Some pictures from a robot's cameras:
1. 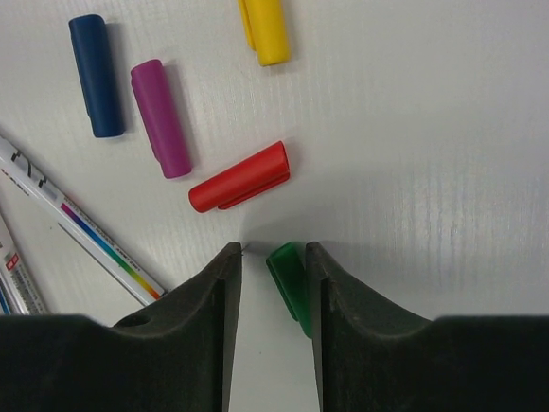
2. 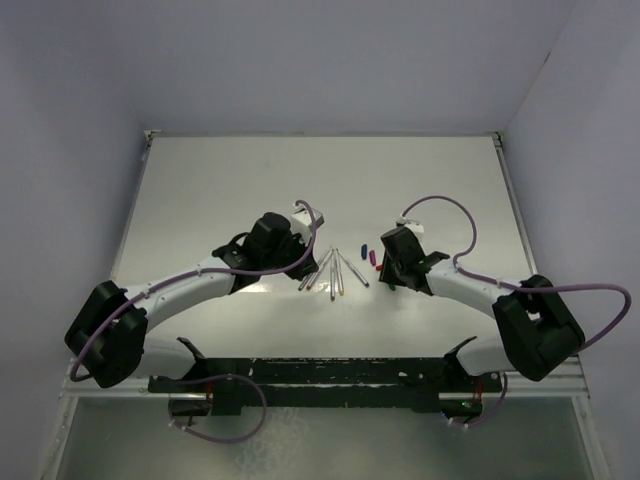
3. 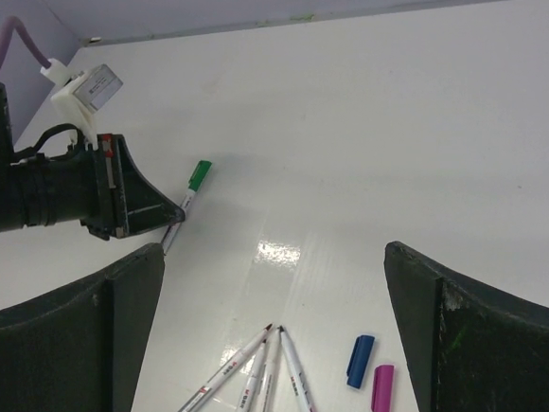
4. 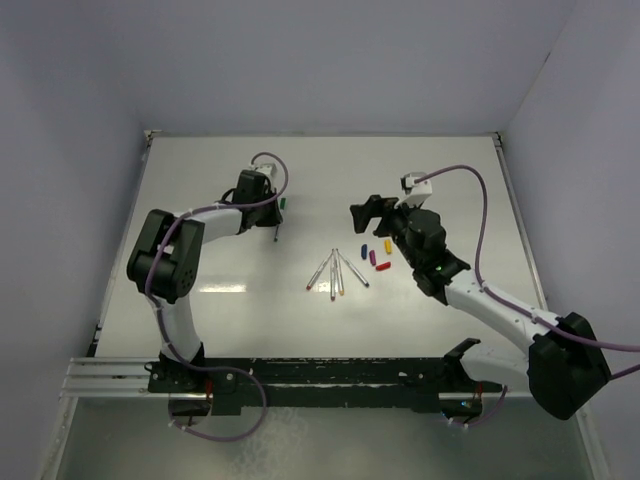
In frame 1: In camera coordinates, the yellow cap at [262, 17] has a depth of 0.12 meters.
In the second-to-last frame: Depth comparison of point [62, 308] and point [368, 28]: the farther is point [368, 28].
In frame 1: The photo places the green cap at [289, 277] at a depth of 0.15 meters.
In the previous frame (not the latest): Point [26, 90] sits 0.70 meters from the camera.
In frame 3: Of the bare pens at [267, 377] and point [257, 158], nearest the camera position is the bare pens at [267, 377].
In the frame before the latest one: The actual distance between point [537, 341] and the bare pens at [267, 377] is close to 0.28 meters.
